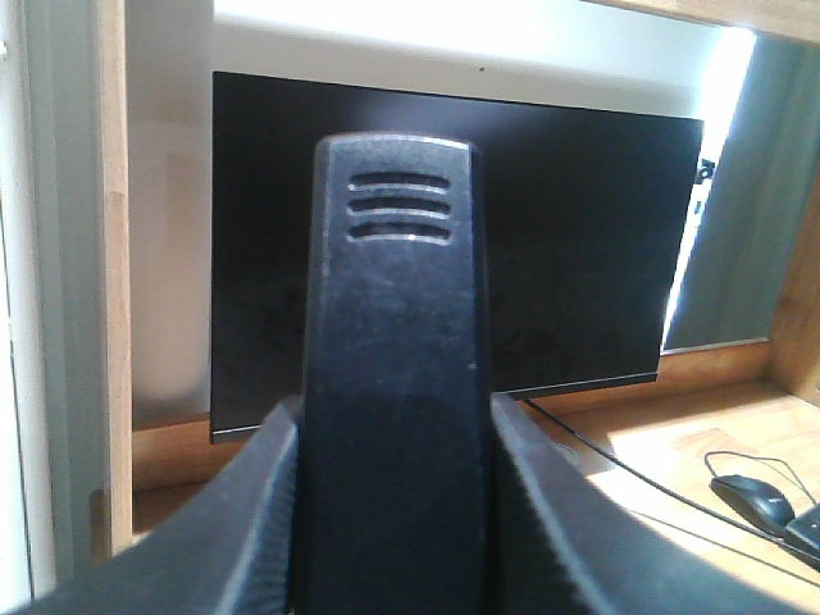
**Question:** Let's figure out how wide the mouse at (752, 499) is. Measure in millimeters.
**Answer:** 54 mm

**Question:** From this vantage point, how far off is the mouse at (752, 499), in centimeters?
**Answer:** 79.3 cm

